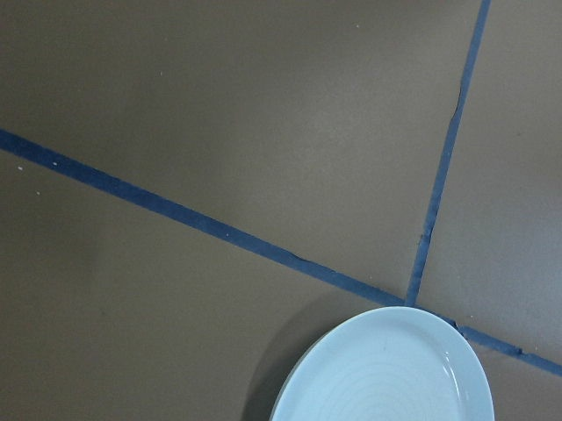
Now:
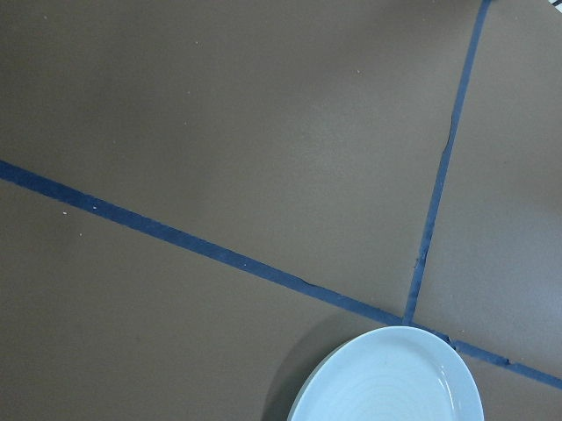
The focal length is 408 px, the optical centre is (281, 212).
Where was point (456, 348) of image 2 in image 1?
[463, 334]
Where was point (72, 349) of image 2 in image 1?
[26, 322]
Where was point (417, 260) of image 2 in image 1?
[421, 236]
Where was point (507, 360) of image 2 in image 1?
[519, 349]
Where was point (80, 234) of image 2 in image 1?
[37, 193]
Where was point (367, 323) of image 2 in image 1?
[365, 303]
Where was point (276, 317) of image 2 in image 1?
[262, 293]
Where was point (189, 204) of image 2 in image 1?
[164, 165]
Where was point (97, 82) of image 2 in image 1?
[61, 23]
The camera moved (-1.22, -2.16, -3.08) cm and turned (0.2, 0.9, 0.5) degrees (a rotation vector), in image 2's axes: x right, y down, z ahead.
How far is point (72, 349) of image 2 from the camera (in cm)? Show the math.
Same point in image 1: (26, 322)
Lens distortion: small
Corrected for the turn = (26, 322) rotated by (-0.2, -0.9, -0.5) degrees = (18, 327)
Shift in x = 18 - 72 = -54 px
Pixels from centre = 18 - 281 = -263 px
Depth = (focal length * move right - pixels from centre * move ahead) / shift = (408 * (-1.22) - (-263) * (-3.08)) / (-54) = (-497.76 - 810.04) / (-54) = -1307.8 / (-54) = 24.2 cm
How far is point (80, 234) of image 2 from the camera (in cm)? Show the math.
Same point in image 1: (37, 193)
Lens distortion: small
Corrected for the turn = (37, 193) rotated by (-0.2, -0.9, -0.5) degrees = (28, 196)
Shift in x = 28 - 80 = -52 px
Pixels from centre = 28 - 281 = -253 px
Depth = (focal length * move right - pixels from centre * move ahead) / shift = (408 * (-1.22) - (-253) * (-3.08)) / (-52) = (-497.76 - 779.24) / (-52) = -1277 / (-52) = 24.6 cm
